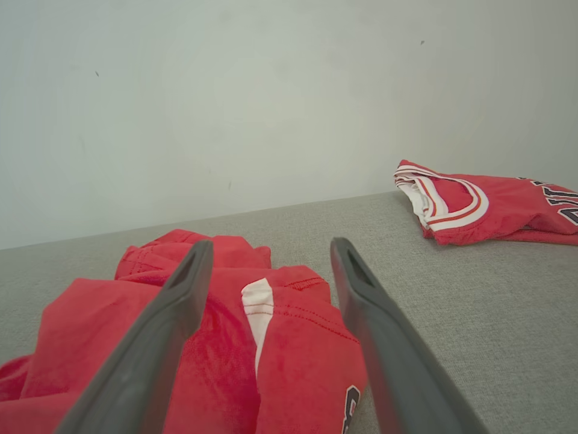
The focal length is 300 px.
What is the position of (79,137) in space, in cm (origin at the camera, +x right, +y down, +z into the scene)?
(-40.9, -15.5, 57.0)

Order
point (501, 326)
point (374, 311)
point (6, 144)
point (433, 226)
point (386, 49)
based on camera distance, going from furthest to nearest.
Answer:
point (6, 144) > point (386, 49) > point (433, 226) > point (501, 326) > point (374, 311)

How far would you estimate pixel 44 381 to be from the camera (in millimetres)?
150

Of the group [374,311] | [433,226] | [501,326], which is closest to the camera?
[374,311]

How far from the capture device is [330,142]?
0.578 meters

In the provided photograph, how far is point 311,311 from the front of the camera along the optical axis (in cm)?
18.6

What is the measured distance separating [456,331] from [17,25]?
77.9cm

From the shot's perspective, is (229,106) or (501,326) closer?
(501,326)

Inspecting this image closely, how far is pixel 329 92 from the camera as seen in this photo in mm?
545

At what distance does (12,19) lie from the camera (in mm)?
493

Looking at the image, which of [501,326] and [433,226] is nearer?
[501,326]

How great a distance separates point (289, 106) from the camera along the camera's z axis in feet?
1.817

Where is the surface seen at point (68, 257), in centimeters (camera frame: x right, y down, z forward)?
(-30.0, 5.4, 38.6)

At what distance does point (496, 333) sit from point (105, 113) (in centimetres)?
66.6

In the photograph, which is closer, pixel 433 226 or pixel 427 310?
pixel 427 310

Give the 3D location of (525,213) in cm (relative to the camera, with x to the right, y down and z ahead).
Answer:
(23.1, -0.3, 28.7)

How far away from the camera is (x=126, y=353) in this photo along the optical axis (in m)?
0.062

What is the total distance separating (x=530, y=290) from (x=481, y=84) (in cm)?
45.3

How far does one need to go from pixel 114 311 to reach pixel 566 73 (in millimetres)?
768

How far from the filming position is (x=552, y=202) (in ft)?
1.002

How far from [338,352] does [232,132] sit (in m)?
0.486

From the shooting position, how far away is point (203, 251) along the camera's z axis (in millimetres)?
101

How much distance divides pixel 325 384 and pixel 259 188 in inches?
19.20
